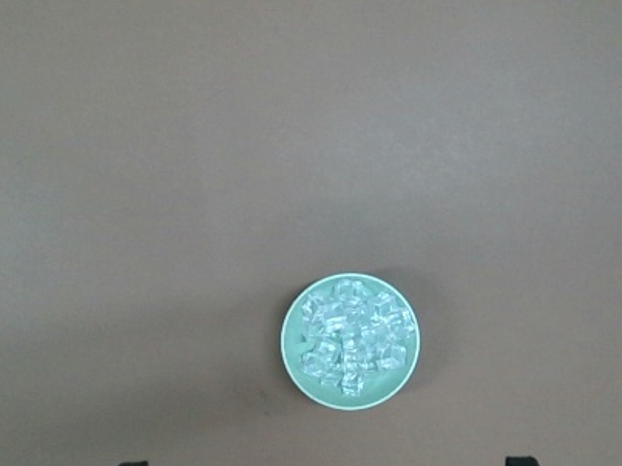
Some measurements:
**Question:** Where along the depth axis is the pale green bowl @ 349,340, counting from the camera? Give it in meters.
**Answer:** The pale green bowl @ 349,340 sits about 0.592 m away.

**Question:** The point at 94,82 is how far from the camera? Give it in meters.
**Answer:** The point at 94,82 sits about 0.632 m away.

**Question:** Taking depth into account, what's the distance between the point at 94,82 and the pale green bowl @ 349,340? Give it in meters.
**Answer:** Close to 0.367 m.

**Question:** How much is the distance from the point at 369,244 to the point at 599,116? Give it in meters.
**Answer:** They're about 0.276 m apart.

